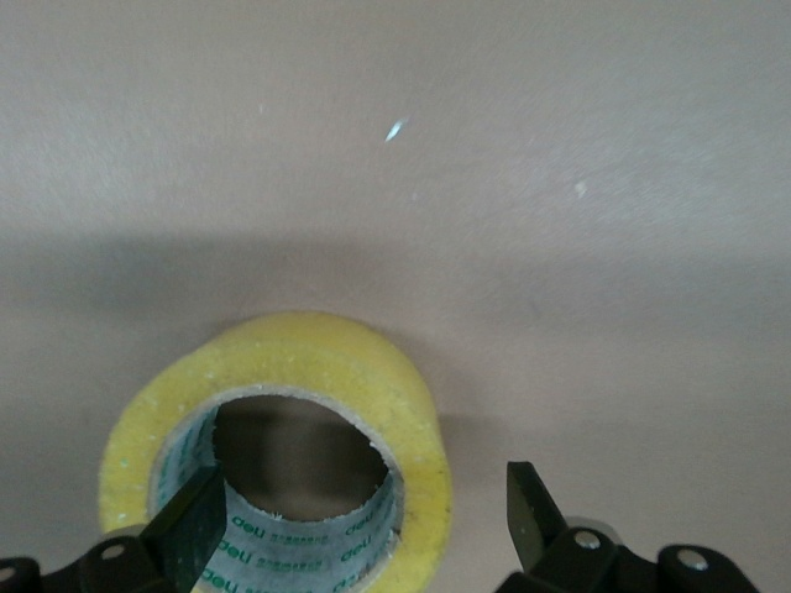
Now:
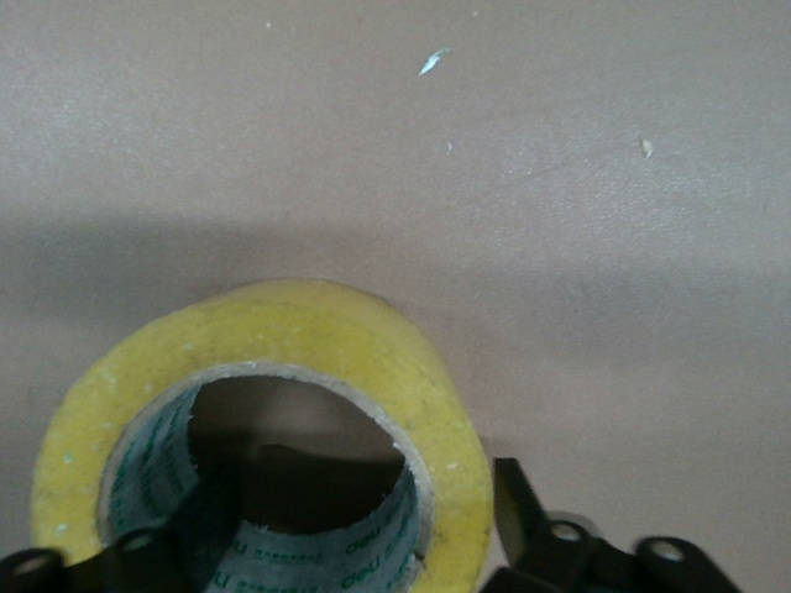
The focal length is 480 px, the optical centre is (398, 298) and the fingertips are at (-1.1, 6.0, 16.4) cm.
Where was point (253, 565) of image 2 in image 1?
[271, 546]
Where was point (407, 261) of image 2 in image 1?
[385, 292]
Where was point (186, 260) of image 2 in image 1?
[205, 296]
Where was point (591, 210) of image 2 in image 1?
[536, 242]
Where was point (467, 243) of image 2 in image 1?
[434, 275]
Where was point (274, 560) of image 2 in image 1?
[288, 542]
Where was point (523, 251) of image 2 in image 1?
[481, 279]
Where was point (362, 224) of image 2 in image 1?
[346, 263]
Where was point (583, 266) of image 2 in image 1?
[533, 288]
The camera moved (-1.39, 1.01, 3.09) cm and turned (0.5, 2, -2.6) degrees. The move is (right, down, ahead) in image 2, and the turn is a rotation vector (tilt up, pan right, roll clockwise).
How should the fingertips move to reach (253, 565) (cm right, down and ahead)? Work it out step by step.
Same point in image 1: (271, 546)
Lens distortion: small
Corrected for the turn = (271, 546) rotated by (-0.5, -2, 2.6) degrees = (241, 547)
Disparity in y = 547 - 565 = -18 px
Pixels from centre = 547 - 298 = 249 px
Depth = (focal length · move down - pixels from centre · move ahead) / disparity = (480 · 1.01 - 249 · 3.09) / (-18) = (484.8 - 769.41) / (-18) = -284.61 / (-18) = 15.8 cm
Right of the camera = (x - centre x) · depth / focal length = (253 - 398) · 15.8 / 480 = -4.8 cm
Down from the camera = (y - centre y) · depth / focal length = (565 - 298) · 15.8 / 480 = 8.8 cm
From the fingertips = (right, down, depth) - fingertips = (-4.8, 8.8, 15.8) - (-1.1, 6.0, 16.4) = (-3.7, 2.8, -0.6) cm
Is that point where the fingertips would close? no
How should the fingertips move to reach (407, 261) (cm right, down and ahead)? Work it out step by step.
Same point in image 1: (385, 292)
Lens distortion: small
Corrected for the turn = (385, 292) rotated by (-0.5, -2, 2.6) degrees = (368, 295)
Disparity in x = 368 - 407 = -39 px
Pixels from centre = 368 - 398 = -30 px
Depth = (focal length · move right - pixels from centre · move ahead) / disparity = (480 · (-1.39) - (-30) · 3.09) / (-39) = (-667.2 - (-92.7)) / (-39) = -574.5 / (-39) = 14.7 cm
Right of the camera = (x - centre x) · depth / focal length = (407 - 398) · 14.7 / 480 = 0.3 cm
Down from the camera = (y - centre y) · depth / focal length = (261 - 298) · 14.7 / 480 = -1.1 cm
From the fingertips = (right, down, depth) - fingertips = (0.3, -1.1, 14.7) - (-1.1, 6.0, 16.4) = (1.4, -7.1, -1.7) cm
Is that point where the fingertips would close? no
